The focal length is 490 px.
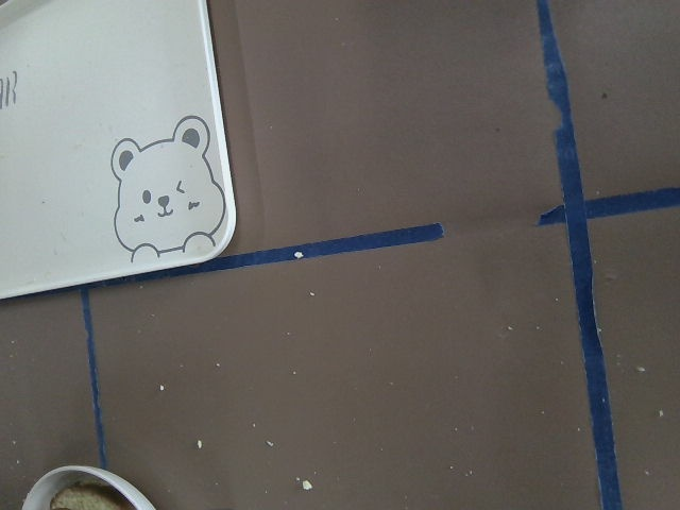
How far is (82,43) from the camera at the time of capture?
424mm

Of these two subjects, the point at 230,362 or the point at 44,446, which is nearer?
the point at 230,362

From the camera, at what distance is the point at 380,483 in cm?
31.6

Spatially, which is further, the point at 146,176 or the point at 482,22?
the point at 146,176

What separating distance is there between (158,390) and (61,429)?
0.136 meters

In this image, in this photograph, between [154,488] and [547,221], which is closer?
[547,221]

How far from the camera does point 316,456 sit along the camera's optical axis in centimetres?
33.7

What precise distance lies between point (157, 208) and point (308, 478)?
234 millimetres

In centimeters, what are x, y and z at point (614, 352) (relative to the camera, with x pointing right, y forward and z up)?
(14.3, 25.7, -5.2)

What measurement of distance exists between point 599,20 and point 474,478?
0.863ft

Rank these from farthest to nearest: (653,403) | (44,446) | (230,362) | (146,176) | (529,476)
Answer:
(44,446), (146,176), (230,362), (529,476), (653,403)

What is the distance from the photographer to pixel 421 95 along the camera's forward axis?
29.7 cm

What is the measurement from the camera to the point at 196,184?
373 mm

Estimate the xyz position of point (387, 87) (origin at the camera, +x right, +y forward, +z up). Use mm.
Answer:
(29, 307, 103)

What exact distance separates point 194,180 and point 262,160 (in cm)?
6.2

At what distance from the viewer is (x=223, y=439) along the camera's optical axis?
1.219 feet

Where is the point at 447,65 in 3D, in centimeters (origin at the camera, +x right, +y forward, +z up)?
(6.3, 29.0, 11.1)

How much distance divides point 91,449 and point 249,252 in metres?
0.248

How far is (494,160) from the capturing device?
0.280 metres

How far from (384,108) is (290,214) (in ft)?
0.309

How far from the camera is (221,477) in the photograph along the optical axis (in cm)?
37.3

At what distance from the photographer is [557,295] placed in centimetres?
26.8

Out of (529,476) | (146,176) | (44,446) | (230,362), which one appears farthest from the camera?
(44,446)
